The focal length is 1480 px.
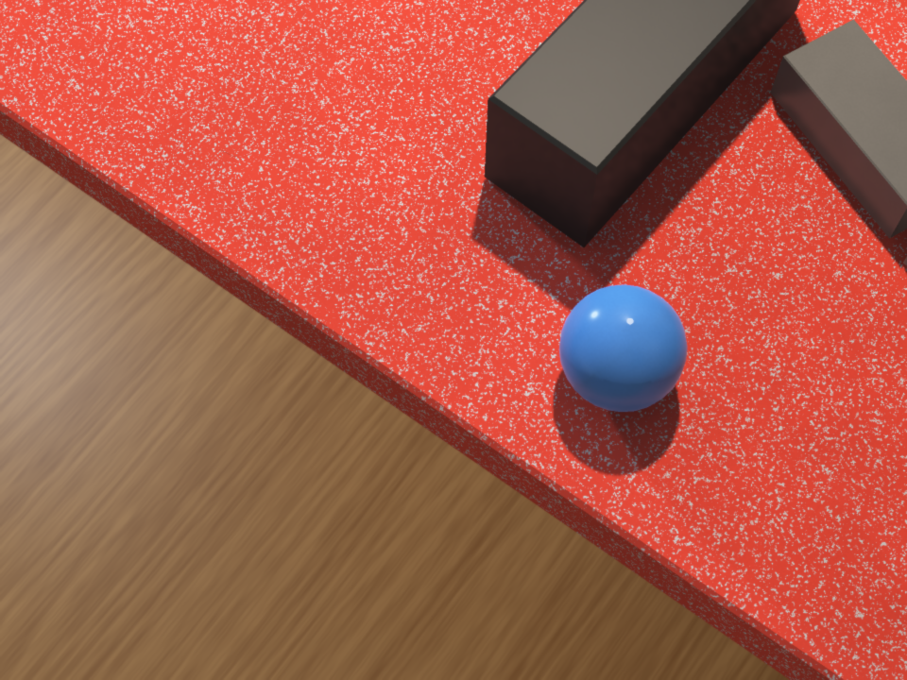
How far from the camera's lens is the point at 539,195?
20.85 inches

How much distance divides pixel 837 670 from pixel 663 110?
19.5 cm

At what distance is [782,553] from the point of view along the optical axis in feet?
1.612

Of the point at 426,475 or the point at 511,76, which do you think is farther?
the point at 426,475

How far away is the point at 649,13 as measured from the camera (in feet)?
1.689

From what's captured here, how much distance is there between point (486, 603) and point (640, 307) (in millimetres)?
979

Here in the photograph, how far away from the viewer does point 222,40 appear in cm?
57.6

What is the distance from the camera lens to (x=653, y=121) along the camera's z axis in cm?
50.6

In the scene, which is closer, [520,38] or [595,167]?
[595,167]

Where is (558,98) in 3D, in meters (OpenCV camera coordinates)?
(0.036, -0.082, 0.500)

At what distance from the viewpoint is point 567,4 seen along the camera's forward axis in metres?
0.583

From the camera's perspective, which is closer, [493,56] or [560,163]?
[560,163]

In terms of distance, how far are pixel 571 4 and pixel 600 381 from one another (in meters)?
0.177

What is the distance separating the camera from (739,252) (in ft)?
1.765

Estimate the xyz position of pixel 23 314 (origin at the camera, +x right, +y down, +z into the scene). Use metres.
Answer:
(-0.451, -0.026, 1.549)

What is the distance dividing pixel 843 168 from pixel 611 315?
0.125m

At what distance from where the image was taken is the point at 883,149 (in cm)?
52.7

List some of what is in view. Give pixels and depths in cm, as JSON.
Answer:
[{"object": "ball", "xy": [623, 348], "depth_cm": 47.7}]
